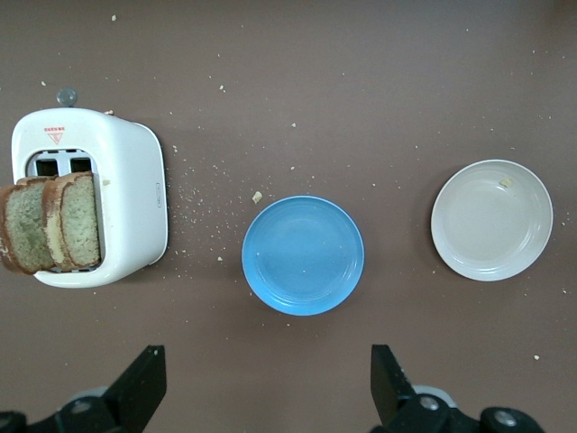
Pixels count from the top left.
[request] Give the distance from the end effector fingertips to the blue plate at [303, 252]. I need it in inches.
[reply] 16.6
